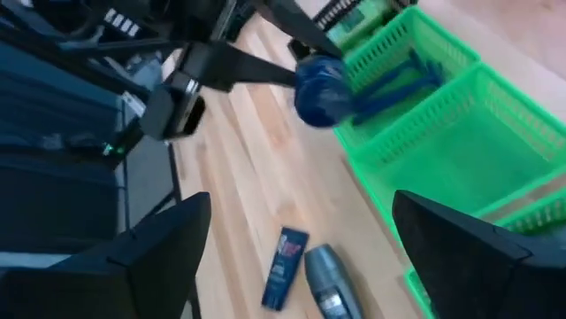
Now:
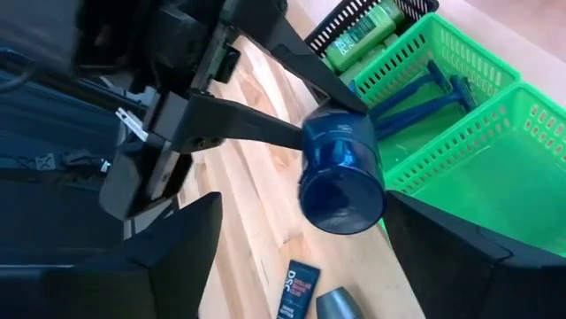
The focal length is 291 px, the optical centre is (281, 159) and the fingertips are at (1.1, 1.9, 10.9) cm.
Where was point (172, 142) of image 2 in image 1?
[196, 79]
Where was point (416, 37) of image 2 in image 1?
[399, 26]
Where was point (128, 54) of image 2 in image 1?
[169, 3]
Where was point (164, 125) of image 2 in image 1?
[190, 66]
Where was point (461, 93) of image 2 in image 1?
[435, 76]
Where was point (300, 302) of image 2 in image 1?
[290, 261]
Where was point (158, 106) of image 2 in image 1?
[187, 52]
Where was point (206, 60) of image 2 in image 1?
[222, 19]
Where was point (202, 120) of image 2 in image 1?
[220, 62]
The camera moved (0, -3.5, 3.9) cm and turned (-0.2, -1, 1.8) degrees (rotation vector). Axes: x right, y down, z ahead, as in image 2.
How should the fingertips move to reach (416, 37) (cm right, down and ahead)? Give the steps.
Same point in image 1: (399, 26)
Lens distortion: small
Without the rotation = (399, 26) rotated by (0.2, 1, -1.8) degrees = (401, 20)
Parallax in y = 20 - 37 = -17 px
Pixels from centre = 20 - 159 = -139 px
Depth = (focal length * move down - pixels from centre * move ahead) / parallax = (291 * (-3.5) - (-139) * 3.9) / (-17) = (-1018.5 - (-542.1)) / (-17) = -476.4 / (-17) = 28.0 cm
Right of the camera ≈ 13.2 cm
Down from the camera ≈ -11.9 cm
From the fingertips = (right, down, depth) - fingertips = (13.2, -11.9, 28.0) - (1.1, 1.9, 10.9) = (12.1, -13.8, 17.1) cm
Would the fingertips close on that exact spot? no
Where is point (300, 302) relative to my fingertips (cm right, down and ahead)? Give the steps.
Same point in image 1: (290, 261)
Lens distortion: small
Without the rotation = (290, 261) rotated by (0.2, 1, -1.8) degrees = (298, 260)
Parallax in y = 260 - 302 = -42 px
Pixels from centre = 260 - 159 = 101 px
Depth = (focal length * move down - pixels from centre * move ahead) / parallax = (291 * (-3.5) - 101 * 3.9) / (-42) = (-1018.5 - 393.9) / (-42) = -1412.4 / (-42) = 33.6 cm
Right of the camera = (x - centre x) * depth / focal length = (300 - 281) * 33.6 / 291 = 2.2 cm
Down from the camera = (y - centre y) * depth / focal length = (302 - 159) * 33.6 / 291 = 16.5 cm
From the fingertips = (right, down, depth) - fingertips = (2.2, 16.5, 33.6) - (1.1, 1.9, 10.9) = (1.1, 14.6, 22.7) cm
Would the fingertips close on that exact spot? no
